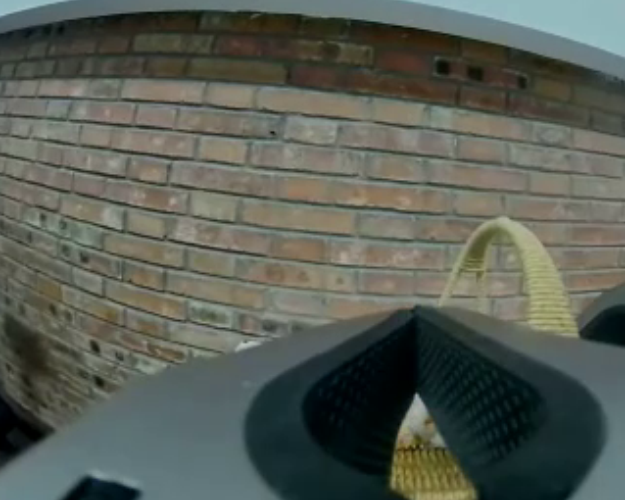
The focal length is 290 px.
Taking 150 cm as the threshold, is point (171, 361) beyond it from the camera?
no
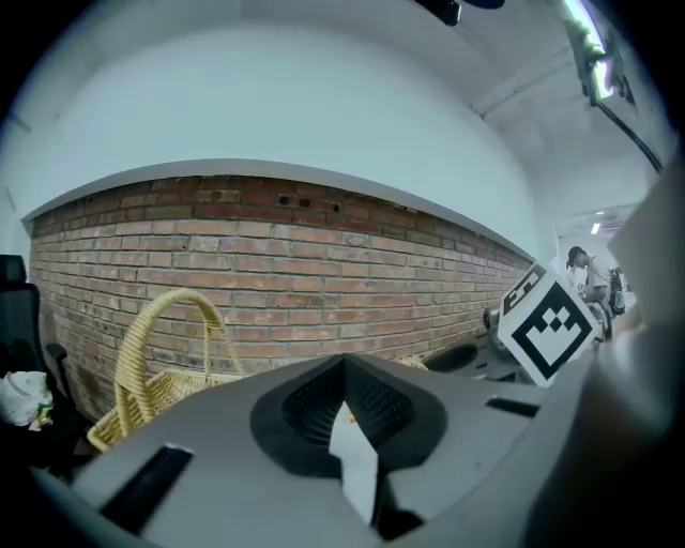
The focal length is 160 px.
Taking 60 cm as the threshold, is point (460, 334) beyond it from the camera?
yes
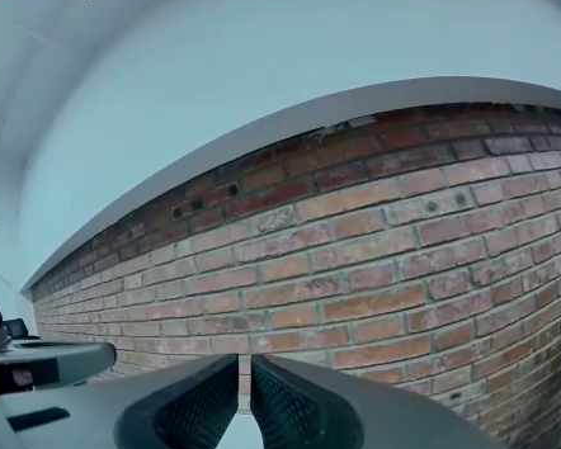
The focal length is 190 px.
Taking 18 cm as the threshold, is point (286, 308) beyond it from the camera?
yes
